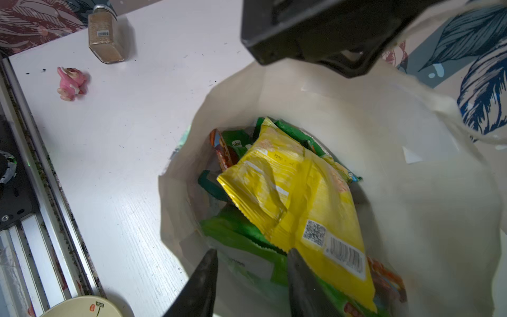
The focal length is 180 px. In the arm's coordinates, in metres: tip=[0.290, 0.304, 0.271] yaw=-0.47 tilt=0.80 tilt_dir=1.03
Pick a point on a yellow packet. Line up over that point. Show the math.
Yellow packet: pixel (286, 188)
Spot straight below the gripper: (240, 232)
Gap right in the picture ≈ 0.033 m
Gap up in the picture ≈ 0.041 m
Picture right, in the arm's axes = (cos(yaw), sin(yaw)) = (cos(-0.47), sin(-0.47)) = (0.892, -0.453)
Picture up, in the arm's axes = (-sin(yaw), cos(yaw)) = (0.453, 0.892)
Move = gap right × picture right + gap up × picture up = 0.033 × (0.892, -0.453) + 0.041 × (0.453, 0.892) = (0.048, 0.022) m
Goal = tip + move = (0.290, 0.304) + (0.048, 0.022) = (0.338, 0.326) m
Length of the move = √(0.048² + 0.022²) = 0.053 m
Lined up to begin with (within 0.02 m)? 0.053 ≥ 0.02, so no
